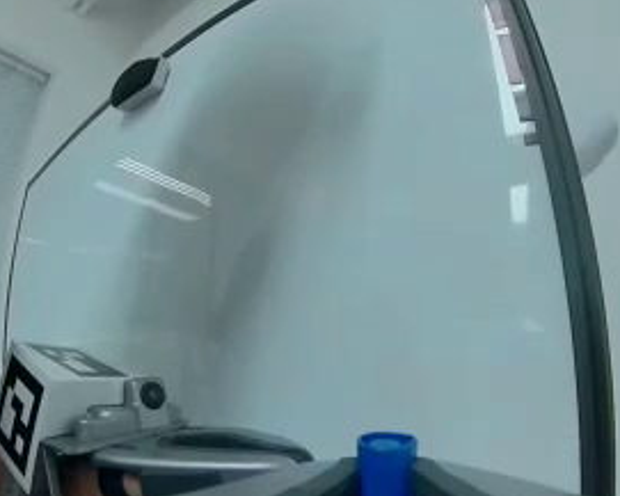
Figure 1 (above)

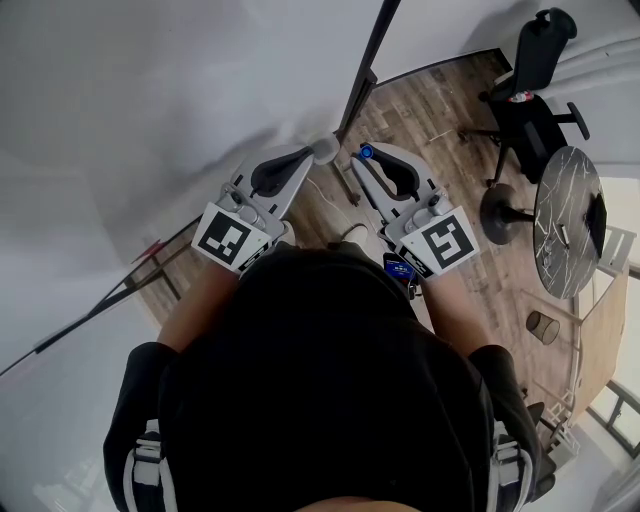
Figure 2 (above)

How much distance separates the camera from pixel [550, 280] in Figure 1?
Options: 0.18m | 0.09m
0.18m

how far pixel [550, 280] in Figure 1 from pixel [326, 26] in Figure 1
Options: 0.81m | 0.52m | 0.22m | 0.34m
0.34m

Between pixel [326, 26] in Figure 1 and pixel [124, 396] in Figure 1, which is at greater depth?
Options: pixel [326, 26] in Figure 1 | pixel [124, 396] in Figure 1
pixel [326, 26] in Figure 1

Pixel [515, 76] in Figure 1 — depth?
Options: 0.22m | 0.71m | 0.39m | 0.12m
0.22m

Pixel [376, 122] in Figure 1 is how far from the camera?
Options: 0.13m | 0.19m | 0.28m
0.28m

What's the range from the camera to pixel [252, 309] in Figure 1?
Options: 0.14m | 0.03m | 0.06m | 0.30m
0.30m

